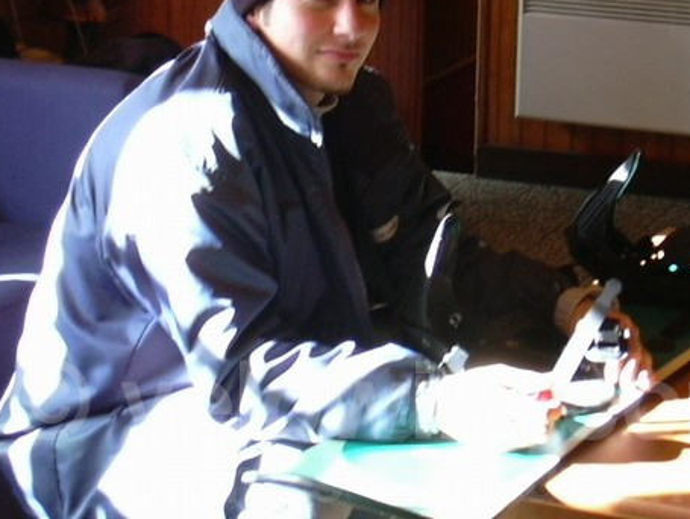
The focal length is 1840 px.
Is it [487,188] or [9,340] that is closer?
[9,340]

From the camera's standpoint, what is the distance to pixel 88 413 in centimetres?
239

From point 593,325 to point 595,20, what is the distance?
2.96 metres

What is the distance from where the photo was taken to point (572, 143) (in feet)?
16.7

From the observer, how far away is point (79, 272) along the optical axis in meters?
2.34

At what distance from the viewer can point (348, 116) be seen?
8.39ft

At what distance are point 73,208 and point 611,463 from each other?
2.58 ft

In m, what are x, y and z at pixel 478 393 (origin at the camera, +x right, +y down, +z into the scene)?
(0.15, 0.15, 2.00)

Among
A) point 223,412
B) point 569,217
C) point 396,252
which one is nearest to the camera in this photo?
point 223,412

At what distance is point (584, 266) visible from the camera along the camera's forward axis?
2630mm

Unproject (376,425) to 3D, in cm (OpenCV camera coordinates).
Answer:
(3, 18, 201)

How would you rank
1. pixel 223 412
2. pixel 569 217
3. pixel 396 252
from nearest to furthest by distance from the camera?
pixel 223 412 → pixel 396 252 → pixel 569 217

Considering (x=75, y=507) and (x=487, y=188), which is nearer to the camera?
(x=75, y=507)

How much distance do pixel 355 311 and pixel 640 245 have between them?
0.47m

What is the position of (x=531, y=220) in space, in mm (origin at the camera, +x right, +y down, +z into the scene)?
(485, -100, 4761)

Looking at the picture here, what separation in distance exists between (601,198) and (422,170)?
0.27m

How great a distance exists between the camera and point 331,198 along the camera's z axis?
2352mm

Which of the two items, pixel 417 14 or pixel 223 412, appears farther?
pixel 417 14

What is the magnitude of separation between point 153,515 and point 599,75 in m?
2.93

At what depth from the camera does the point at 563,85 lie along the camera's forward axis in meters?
5.00

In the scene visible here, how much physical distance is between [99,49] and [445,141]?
4.74ft

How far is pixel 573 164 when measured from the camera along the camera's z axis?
16.6ft

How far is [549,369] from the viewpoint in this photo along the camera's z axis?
232 centimetres
